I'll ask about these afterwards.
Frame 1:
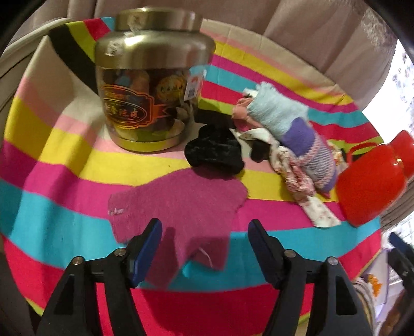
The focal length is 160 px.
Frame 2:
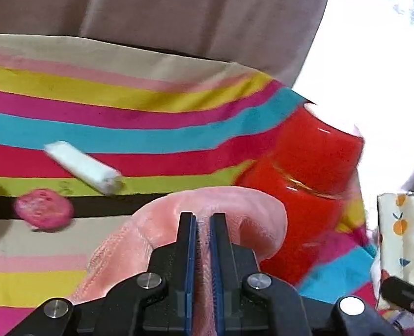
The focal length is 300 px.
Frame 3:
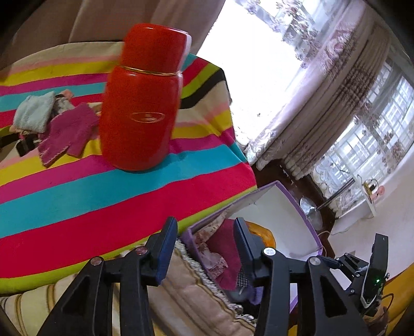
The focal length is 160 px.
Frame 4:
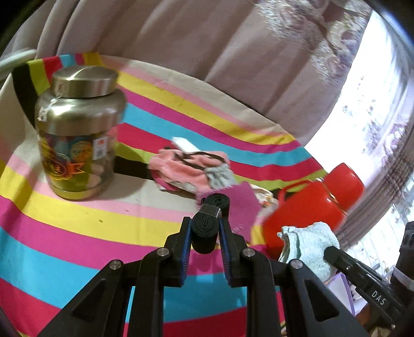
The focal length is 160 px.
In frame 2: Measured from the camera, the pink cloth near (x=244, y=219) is 13 cm away.
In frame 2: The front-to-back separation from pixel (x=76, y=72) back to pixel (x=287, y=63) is 17 cm.
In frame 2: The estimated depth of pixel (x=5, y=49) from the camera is 43 cm.
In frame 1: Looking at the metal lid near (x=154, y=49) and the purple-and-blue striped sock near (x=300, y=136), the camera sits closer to the metal lid.
